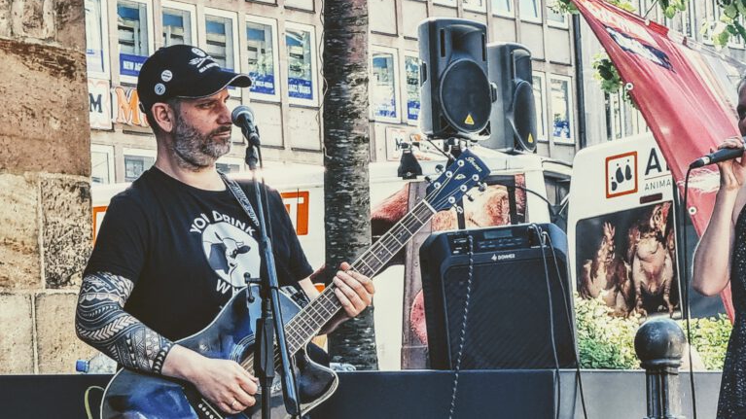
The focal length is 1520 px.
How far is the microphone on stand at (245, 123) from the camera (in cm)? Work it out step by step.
Opposite edges: (239, 105), (252, 144)
True size ~ 10.9 cm
Size in the image = sqrt((252 - 239)**2 + (144 - 105)**2) = 41 px
Distance = focal length * true size / size in the image = 1520 * 10.9 / 41 = 404.1 cm
